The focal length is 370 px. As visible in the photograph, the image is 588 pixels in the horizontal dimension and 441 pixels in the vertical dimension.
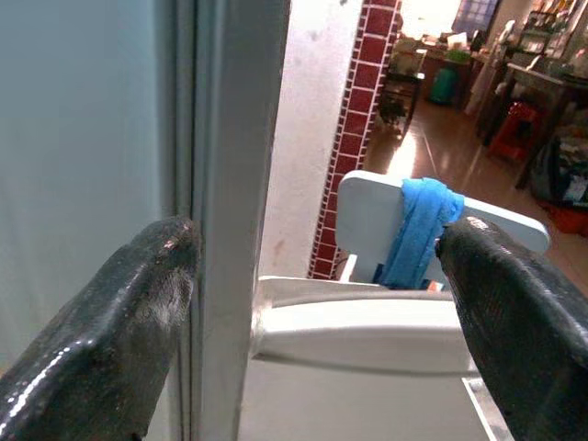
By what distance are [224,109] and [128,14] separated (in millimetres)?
44

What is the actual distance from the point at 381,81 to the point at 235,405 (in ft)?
2.408

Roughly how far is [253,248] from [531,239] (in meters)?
0.640

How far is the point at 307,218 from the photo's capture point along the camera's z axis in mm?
999

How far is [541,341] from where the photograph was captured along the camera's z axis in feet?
0.205

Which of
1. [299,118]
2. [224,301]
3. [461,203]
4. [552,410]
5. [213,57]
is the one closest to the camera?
[552,410]

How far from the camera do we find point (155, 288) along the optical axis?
0.071 meters

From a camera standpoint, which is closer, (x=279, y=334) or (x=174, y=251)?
(x=174, y=251)

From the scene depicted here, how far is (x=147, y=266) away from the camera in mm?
71

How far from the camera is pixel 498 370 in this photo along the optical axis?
7.6 cm

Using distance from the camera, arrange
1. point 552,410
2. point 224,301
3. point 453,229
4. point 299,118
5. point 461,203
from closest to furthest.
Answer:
point 552,410 → point 453,229 → point 224,301 → point 461,203 → point 299,118

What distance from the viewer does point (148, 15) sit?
12.5 centimetres

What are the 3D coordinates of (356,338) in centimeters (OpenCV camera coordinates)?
(3.8, 7.3, 22.0)

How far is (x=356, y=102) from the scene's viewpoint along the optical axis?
82.6cm

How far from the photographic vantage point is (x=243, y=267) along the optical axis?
0.181m

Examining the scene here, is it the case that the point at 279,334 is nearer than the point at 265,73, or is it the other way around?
the point at 265,73

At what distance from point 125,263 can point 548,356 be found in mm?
77

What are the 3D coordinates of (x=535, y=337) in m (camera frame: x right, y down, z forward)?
(0.042, 0.021, 0.064)

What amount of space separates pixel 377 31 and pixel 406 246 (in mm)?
441

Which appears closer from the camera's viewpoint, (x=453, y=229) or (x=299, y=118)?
(x=453, y=229)

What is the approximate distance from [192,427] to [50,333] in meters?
0.223

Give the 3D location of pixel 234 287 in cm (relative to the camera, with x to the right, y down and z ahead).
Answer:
(-2.9, 3.5, 18.5)

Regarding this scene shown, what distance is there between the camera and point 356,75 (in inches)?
31.58
